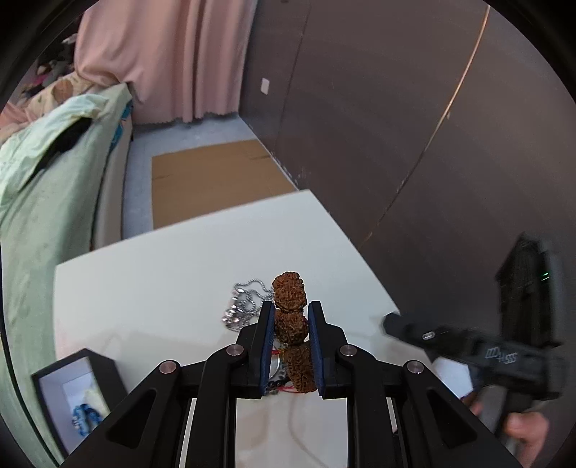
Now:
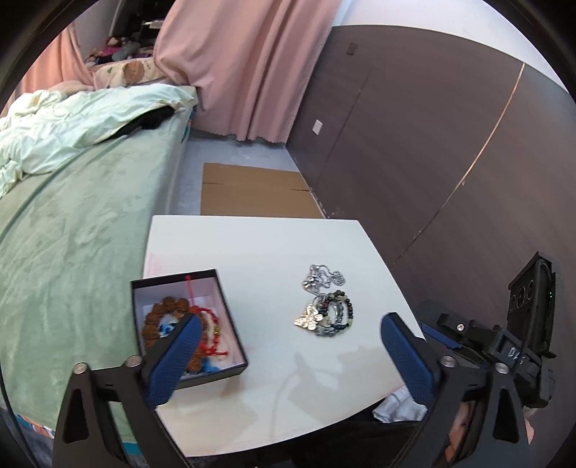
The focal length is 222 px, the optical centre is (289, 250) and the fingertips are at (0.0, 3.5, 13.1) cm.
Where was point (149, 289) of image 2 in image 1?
[52, 376]
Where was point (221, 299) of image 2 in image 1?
[96, 383]
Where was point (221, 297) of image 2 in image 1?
[96, 379]
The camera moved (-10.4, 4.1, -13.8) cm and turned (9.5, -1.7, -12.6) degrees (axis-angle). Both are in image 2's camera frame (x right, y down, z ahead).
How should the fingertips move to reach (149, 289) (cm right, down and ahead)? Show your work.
Match in image 1: (52, 376)
Lens distortion: too large to triangulate
Depth ≈ 21.2 cm
Right of the camera ≈ -15.8 cm
Down from the camera ≈ 4.5 cm
Offset = (right, down, depth) - fingertips = (-15.8, 4.5, 21.2) - (0.0, 3.5, 13.1) = (-15.8, 1.0, 8.1) cm
Between the fingers? no
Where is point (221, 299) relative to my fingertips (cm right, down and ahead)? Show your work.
Match in image 1: (96, 383)
Lens distortion: too large to triangulate
Depth ≈ 23.1 cm
Right of the camera ≈ -7.4 cm
Down from the camera ≈ 5.4 cm
Offset = (right, down, depth) - fingertips = (-7.4, 5.4, 23.1) - (0.0, 3.5, 13.1) = (-7.4, 1.9, 10.0) cm
Between the fingers? no
